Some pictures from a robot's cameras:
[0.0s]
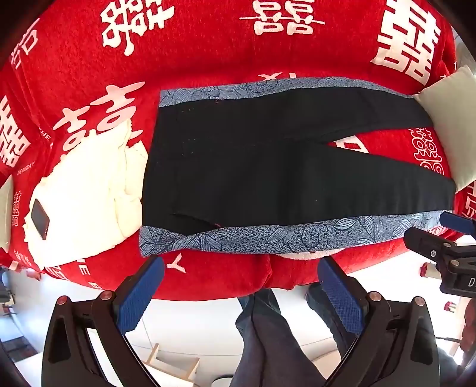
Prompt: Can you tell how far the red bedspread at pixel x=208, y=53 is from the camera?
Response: Relative to the camera, the red bedspread at pixel x=208, y=53 sits at a depth of 35.2 cm.

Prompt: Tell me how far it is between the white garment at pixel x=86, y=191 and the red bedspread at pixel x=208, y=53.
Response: The distance of the white garment at pixel x=86, y=191 from the red bedspread at pixel x=208, y=53 is about 44.9 cm.

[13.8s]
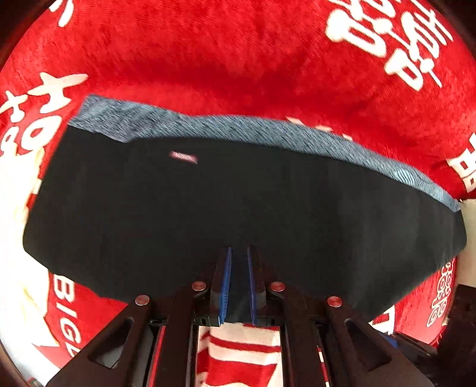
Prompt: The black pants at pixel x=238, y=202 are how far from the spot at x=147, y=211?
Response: The segment joining the spot at x=147, y=211 and the black pants at pixel x=238, y=202 has a length of 7.9 cm.

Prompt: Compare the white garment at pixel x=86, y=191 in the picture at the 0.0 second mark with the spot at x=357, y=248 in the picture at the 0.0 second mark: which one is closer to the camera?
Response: Of the spot at x=357, y=248 in the picture at the 0.0 second mark and the white garment at pixel x=86, y=191 in the picture at the 0.0 second mark, the one nearer the lens is the spot at x=357, y=248 in the picture at the 0.0 second mark.

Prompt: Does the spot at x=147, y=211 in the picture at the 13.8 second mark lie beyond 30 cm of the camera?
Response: No

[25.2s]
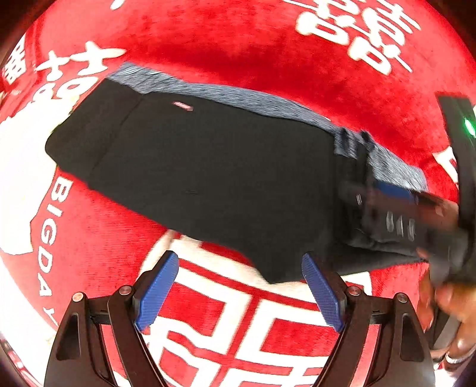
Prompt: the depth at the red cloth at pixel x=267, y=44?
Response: The camera's distance to the red cloth at pixel x=267, y=44 comes out to 17.9 cm.

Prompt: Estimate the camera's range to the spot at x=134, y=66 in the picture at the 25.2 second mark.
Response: Relative to the camera, the spot at x=134, y=66 in the picture at the 25.2 second mark sits at a depth of 18.7 cm.

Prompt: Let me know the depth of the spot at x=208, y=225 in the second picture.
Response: Measured from the camera, the spot at x=208, y=225 in the second picture is 14.8 cm away.

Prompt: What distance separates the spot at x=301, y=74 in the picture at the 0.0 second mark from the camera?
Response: The camera's distance to the spot at x=301, y=74 in the picture at the 0.0 second mark comes out to 37.9 cm.

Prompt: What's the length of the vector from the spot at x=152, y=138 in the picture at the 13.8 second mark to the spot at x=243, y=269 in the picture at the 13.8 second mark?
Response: The real-world distance between the spot at x=152, y=138 in the picture at the 13.8 second mark and the spot at x=243, y=269 in the picture at the 13.8 second mark is approximately 14.3 cm.

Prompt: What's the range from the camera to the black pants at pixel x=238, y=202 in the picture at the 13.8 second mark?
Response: The black pants at pixel x=238, y=202 in the picture at the 13.8 second mark lies at roughly 15.4 cm from the camera.

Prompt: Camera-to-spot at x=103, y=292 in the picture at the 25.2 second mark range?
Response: The depth of the spot at x=103, y=292 in the picture at the 25.2 second mark is 13.6 cm.

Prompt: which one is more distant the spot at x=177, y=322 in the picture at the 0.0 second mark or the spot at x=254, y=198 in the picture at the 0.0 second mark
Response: Of the spot at x=177, y=322 in the picture at the 0.0 second mark and the spot at x=254, y=198 in the picture at the 0.0 second mark, the one sitting further away is the spot at x=177, y=322 in the picture at the 0.0 second mark.

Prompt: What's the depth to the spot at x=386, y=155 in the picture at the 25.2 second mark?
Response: Relative to the camera, the spot at x=386, y=155 in the picture at the 25.2 second mark sits at a depth of 19.2 cm.

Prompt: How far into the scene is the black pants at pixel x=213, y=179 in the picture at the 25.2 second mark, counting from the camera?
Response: The scene depth at the black pants at pixel x=213, y=179 in the picture at the 25.2 second mark is 17.0 cm.

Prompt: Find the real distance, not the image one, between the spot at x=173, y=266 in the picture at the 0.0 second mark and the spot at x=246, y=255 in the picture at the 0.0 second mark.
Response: The direct distance between the spot at x=173, y=266 in the picture at the 0.0 second mark and the spot at x=246, y=255 in the picture at the 0.0 second mark works out to 13.0 cm.

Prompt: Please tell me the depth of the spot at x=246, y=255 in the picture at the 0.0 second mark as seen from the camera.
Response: The z-distance from the camera to the spot at x=246, y=255 in the picture at the 0.0 second mark is 29.5 cm.

